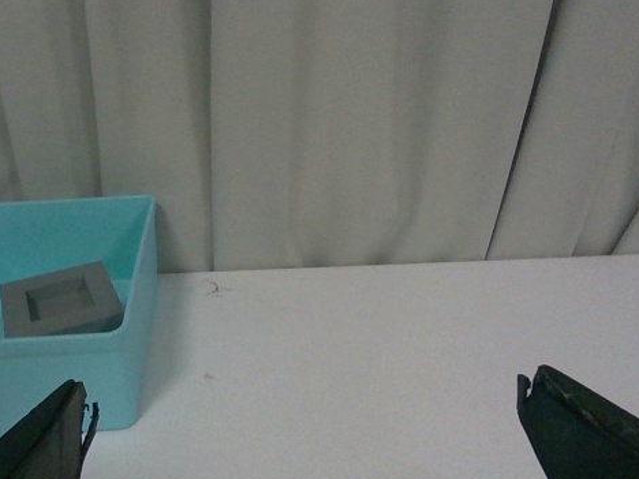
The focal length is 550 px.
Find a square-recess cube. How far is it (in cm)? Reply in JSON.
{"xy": [73, 300], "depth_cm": 46.0}
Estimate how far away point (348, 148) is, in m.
0.558
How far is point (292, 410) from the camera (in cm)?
44.7
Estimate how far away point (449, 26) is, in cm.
48.3
